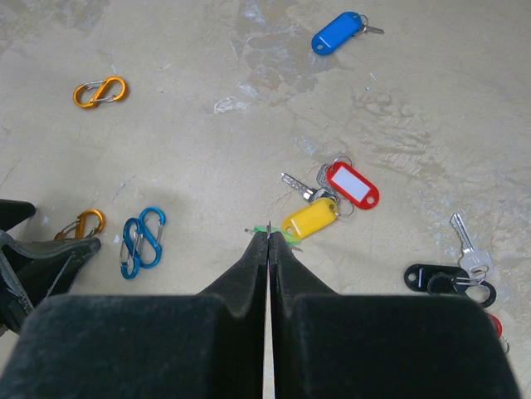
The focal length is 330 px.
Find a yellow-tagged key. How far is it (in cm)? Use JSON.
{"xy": [319, 214], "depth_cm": 26.4}
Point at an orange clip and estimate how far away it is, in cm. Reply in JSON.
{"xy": [102, 86], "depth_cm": 29.5}
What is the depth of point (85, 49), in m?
0.306
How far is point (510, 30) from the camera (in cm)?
27.0
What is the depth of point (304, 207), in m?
0.268
